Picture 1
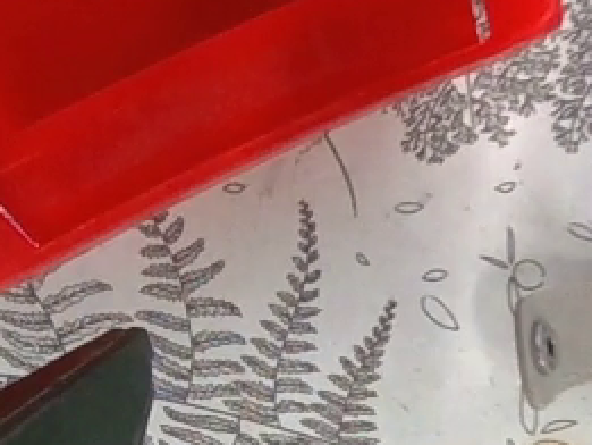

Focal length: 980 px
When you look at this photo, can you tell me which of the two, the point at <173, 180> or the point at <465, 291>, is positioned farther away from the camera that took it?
The point at <465, 291>

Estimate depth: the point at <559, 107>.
0.205 m

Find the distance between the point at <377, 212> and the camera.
0.209 m

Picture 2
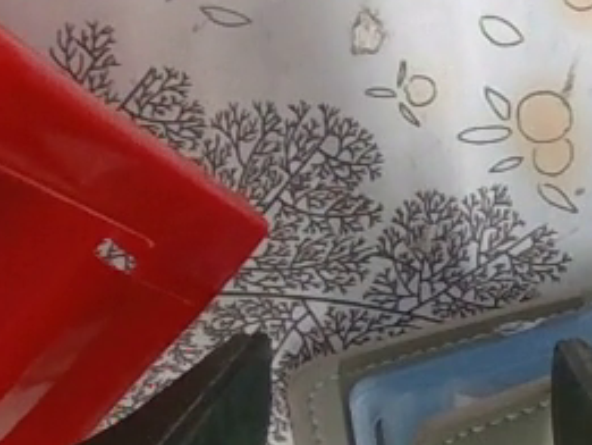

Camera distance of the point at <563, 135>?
0.176 m

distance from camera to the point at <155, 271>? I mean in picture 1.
0.212 m

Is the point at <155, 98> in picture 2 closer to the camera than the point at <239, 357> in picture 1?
Yes

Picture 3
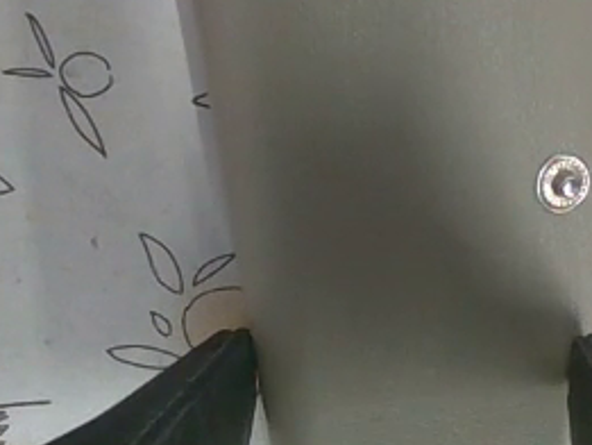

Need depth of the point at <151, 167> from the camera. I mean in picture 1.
0.177 m

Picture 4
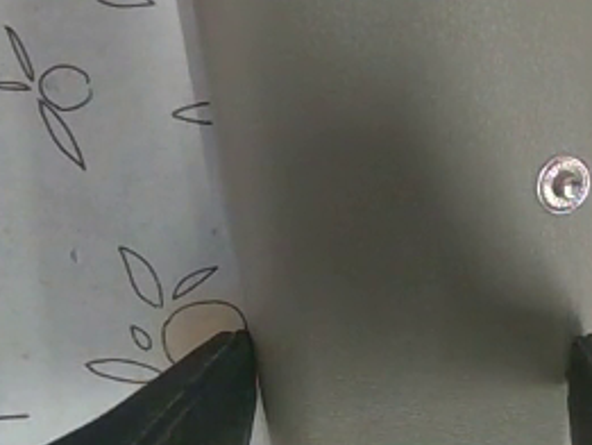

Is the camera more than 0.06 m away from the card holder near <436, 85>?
Yes

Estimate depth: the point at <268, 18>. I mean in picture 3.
0.129 m

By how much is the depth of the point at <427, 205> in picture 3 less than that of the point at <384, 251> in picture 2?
0.037 m

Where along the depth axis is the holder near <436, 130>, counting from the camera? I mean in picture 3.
0.135 m

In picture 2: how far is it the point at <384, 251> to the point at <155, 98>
0.047 m

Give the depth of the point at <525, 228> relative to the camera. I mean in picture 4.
0.140 m

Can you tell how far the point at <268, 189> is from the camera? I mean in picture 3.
0.135 m

